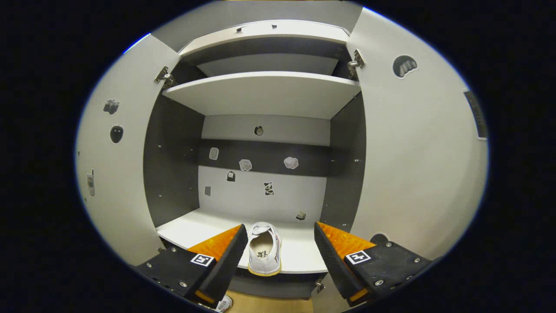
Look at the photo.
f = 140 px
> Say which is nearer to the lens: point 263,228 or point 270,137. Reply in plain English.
Measured from the camera, the closer of point 263,228 and point 270,137 is point 263,228.
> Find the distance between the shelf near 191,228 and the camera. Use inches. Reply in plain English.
Judging by eye, the shelf near 191,228 is 13.0 inches from the camera.
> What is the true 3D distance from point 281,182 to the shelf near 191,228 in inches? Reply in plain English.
The distance of point 281,182 from the shelf near 191,228 is about 14.5 inches.
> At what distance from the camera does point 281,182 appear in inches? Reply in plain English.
From where the picture was taken, point 281,182 is about 19.3 inches away.
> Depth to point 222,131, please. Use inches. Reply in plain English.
In camera coordinates, point 222,131 has a depth of 19.4 inches.
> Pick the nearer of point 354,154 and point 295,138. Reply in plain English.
When point 354,154 and point 295,138 are compared by distance to the camera, the closer is point 354,154.
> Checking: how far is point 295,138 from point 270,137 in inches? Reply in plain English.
The Euclidean distance from point 295,138 to point 270,137 measures 3.5 inches.
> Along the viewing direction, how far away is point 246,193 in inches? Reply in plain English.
Measured from the camera, point 246,193 is 19.5 inches away.
